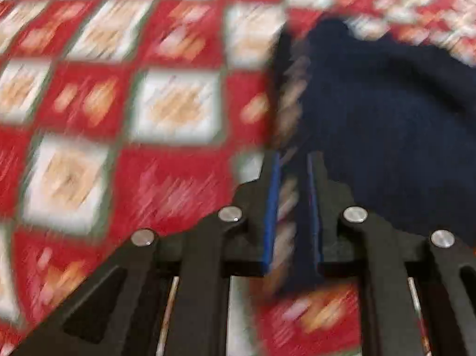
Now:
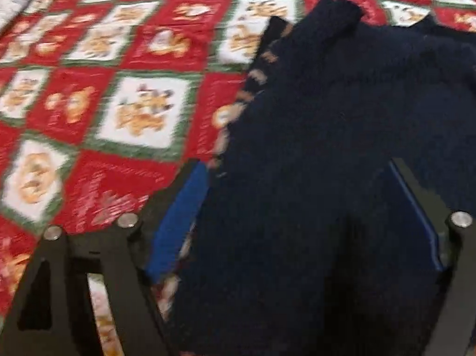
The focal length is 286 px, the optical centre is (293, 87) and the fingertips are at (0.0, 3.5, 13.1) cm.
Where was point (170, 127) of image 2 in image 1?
[209, 120]
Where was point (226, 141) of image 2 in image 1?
[290, 135]
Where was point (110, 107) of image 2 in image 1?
[140, 103]
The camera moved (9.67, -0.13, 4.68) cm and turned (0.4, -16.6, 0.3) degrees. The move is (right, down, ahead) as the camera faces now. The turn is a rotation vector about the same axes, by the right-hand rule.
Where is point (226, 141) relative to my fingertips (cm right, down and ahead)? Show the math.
Match in image 1: (290, 135)
Lens distortion: small
With the camera's turn undone = (290, 135) rotated by (-0.4, 16.6, -0.3) degrees = (375, 139)
Shift in x = 375 − 226 = 149 px
Pixels from centre = 375 − 293 = 82 px
Depth = (focal length × move right − pixels from centre × move ahead) / shift = (286 × 9.67 − 82 × 4.68) / 149 = (2765.62 − 383.76) / 149 = 2381.86 / 149 = 16.0 cm
Right of the camera ≈ -3.9 cm
Down from the camera ≈ 3.1 cm
From the fingertips = (right, down, depth) − fingertips = (-3.9, 3.1, 16.0) − (0.0, 3.5, 13.1) = (-3.9, -0.4, 2.9) cm
Is that point where the fingertips would close? no
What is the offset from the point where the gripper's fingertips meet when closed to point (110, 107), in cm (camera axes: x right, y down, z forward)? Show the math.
Match in image 1: (140, 103)
Lens distortion: too large to triangulate
Depth by eye ≈ 21.8 cm
Right of the camera ≈ -16.4 cm
Down from the camera ≈ 1.8 cm
From the fingertips = (right, down, depth) − fingertips = (-16.4, 1.8, 21.8) − (0.0, 3.5, 13.1) = (-16.4, -1.7, 8.7) cm
Is that point where the fingertips would close? no
